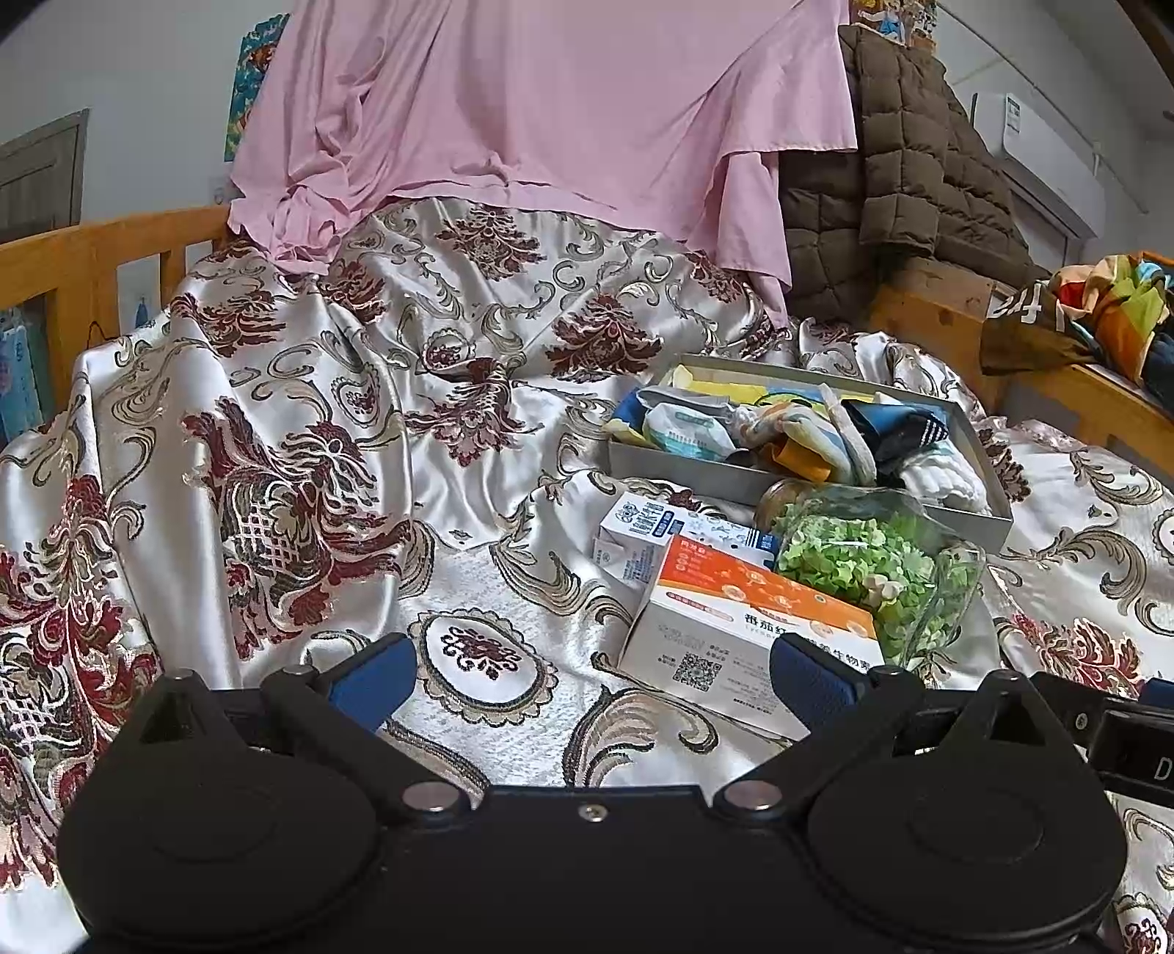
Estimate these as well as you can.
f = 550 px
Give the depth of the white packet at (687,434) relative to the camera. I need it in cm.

It's roughly 43.3 cm from the lens.

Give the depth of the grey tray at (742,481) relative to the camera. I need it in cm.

It's roughly 41.2 cm from the lens.

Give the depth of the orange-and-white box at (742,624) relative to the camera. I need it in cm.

It's roughly 23.0 cm from the lens.

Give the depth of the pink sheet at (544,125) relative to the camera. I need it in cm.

It's roughly 90.0 cm from the lens.

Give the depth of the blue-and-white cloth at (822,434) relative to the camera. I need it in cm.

It's roughly 36.4 cm from the lens.

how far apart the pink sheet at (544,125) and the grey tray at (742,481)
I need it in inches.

About 35.9 in.

